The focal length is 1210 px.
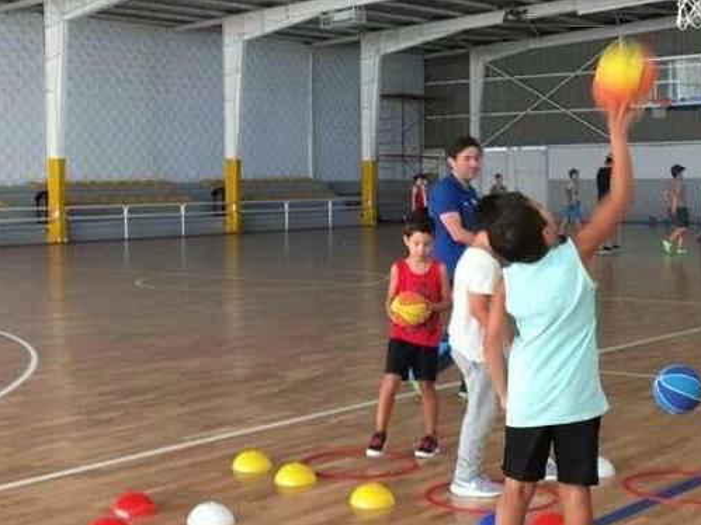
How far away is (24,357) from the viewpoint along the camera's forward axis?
37.9ft

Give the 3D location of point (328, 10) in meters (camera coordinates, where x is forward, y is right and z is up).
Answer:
(32.46, -0.61, 6.77)

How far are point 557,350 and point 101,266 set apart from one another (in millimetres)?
19757

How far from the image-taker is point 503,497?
15.1 ft

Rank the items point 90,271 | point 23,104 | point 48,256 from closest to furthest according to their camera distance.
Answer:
point 90,271, point 48,256, point 23,104

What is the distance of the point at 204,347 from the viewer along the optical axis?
12177mm

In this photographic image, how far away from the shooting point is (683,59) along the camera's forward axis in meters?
34.1

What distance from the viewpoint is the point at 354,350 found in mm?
11907

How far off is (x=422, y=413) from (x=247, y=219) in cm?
2869

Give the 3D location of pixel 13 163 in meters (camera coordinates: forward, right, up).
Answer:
(32.13, -9.02, 2.65)

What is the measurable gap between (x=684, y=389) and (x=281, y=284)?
13.0m

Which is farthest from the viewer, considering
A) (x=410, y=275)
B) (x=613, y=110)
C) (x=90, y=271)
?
(x=90, y=271)

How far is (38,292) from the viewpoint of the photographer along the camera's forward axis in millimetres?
17990

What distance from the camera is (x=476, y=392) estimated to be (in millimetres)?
6362

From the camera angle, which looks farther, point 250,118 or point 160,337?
point 250,118

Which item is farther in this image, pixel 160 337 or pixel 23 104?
pixel 23 104

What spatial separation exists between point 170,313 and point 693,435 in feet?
27.9

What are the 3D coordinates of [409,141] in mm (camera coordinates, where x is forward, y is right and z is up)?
(44486, 2165, 4467)

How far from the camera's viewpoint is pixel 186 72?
3648 cm

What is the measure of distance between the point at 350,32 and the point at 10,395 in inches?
1217

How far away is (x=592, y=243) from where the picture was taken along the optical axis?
464 cm

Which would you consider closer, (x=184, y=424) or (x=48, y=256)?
(x=184, y=424)

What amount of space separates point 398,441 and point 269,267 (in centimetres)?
1486
